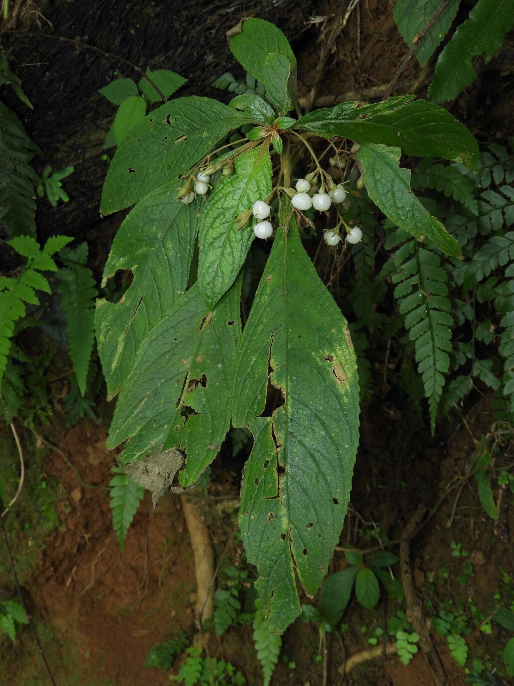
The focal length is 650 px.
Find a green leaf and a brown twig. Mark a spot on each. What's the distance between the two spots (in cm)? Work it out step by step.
Green leaf: pixel (283, 435), depth ≈ 26.3 cm
Brown twig: pixel (415, 602), depth ≈ 40.6 cm
Gap in the image plane ≈ 15.3 cm
Depth gap = 40.6 - 26.3 = 14.3 cm
Distance = √(gap in the image plane² + depth gap²) = √(15.3² + 14.3²) = 20.9 cm
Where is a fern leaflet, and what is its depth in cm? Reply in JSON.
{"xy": [425, 315], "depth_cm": 31.9}
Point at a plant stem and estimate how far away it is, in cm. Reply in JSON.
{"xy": [312, 154], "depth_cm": 26.2}
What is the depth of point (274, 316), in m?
0.27
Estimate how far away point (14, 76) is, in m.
0.35
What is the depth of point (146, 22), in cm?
33.9
